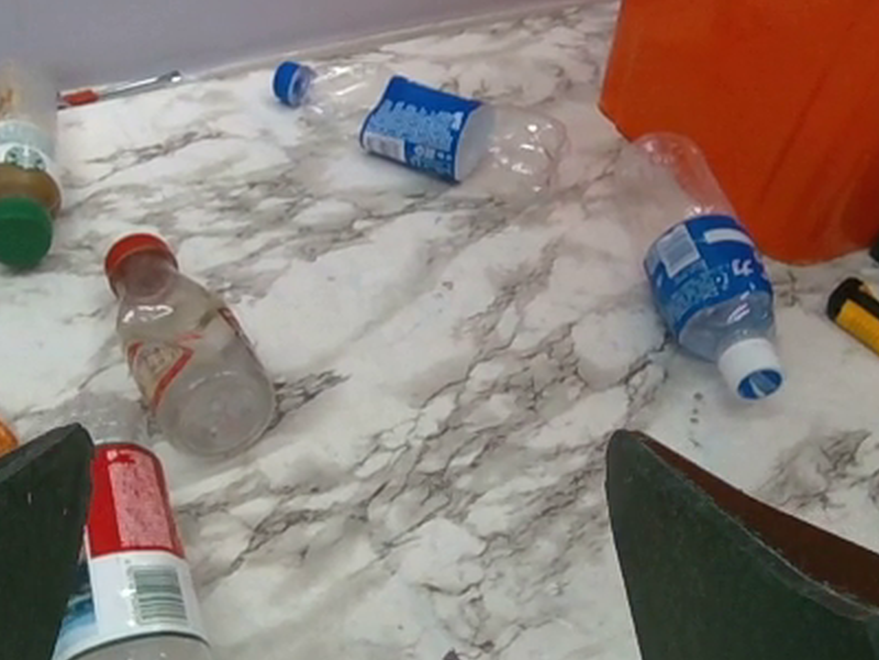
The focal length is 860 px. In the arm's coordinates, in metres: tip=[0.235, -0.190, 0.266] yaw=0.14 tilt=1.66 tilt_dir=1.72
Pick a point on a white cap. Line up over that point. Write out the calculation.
White cap: pixel (748, 364)
Spot straight below the gripper: below the picture
Error right in the picture ≈ 0.228 m
Error up in the picture ≈ 0.233 m
Picture right, in the arm's axes = (cos(yaw), sin(yaw)) = (cos(0.14), sin(0.14)) = (0.990, 0.140)
Picture up, in the arm's axes = (-sin(yaw), cos(yaw)) = (-0.140, 0.990)
Move = error right × picture right + error up × picture up = 0.228 × (0.990, 0.140) + 0.233 × (-0.140, 0.990) = (0.193, 0.263) m
Goal = tip + move = (0.235, -0.190) + (0.193, 0.263) = (0.428, 0.073) m
Length of the move = √(0.193² + 0.263²) = 0.326 m
Lined up before the move (within 0.02 m)? 0.326 ≥ 0.02, so no
